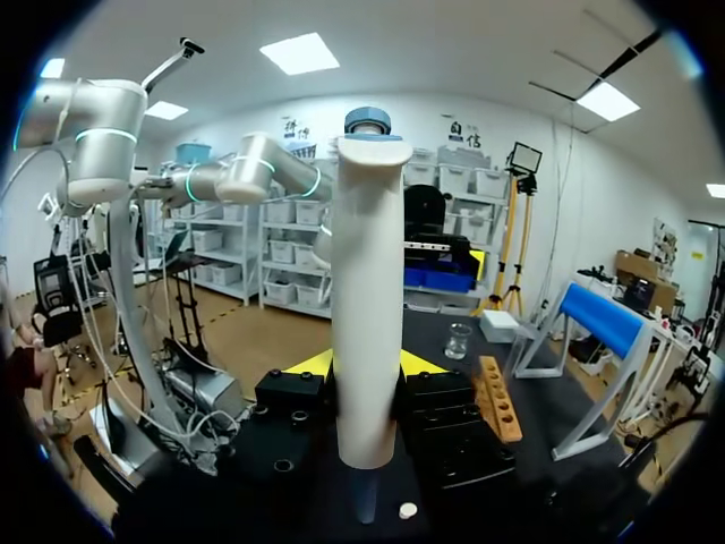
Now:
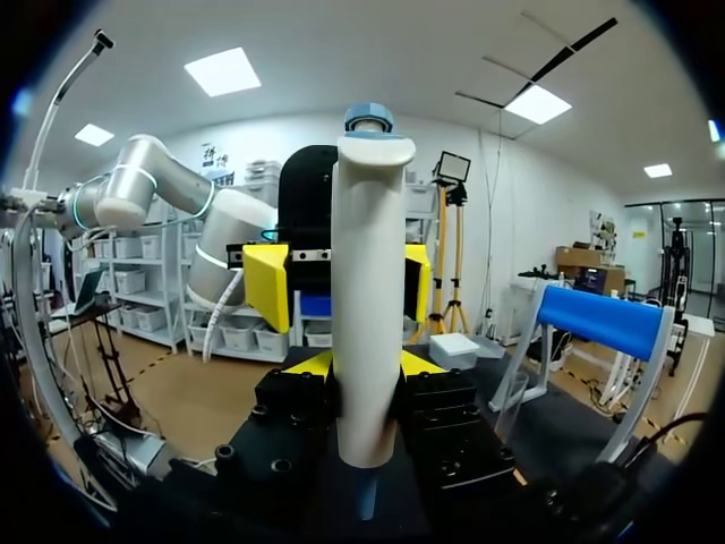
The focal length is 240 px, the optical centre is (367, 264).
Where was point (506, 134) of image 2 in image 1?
[579, 127]
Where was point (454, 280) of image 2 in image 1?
[517, 266]
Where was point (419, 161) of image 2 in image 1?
[494, 147]
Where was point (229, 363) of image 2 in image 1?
[297, 317]
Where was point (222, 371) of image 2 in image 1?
[289, 324]
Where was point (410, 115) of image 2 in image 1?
[487, 100]
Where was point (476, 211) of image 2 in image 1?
[545, 202]
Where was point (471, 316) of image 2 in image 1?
[528, 304]
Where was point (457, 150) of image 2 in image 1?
[530, 140]
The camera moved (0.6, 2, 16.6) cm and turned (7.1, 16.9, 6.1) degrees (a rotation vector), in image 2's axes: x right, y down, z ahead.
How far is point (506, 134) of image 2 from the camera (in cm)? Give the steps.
In image 1: (579, 127)
Lens distortion: too large to triangulate
Depth ≈ 239.8 cm
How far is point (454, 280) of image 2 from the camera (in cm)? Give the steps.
In image 1: (517, 266)
Lens distortion: too large to triangulate
Depth ≈ 201.5 cm
